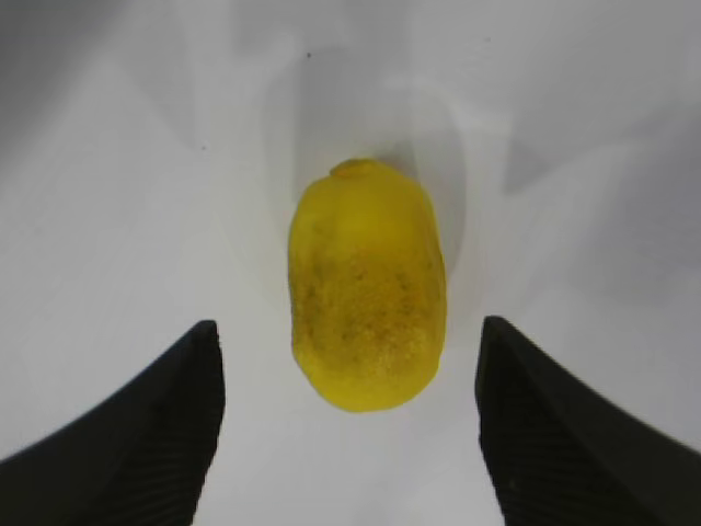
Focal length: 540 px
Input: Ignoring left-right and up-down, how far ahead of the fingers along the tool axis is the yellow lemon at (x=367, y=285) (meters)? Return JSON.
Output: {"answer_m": 0.010}
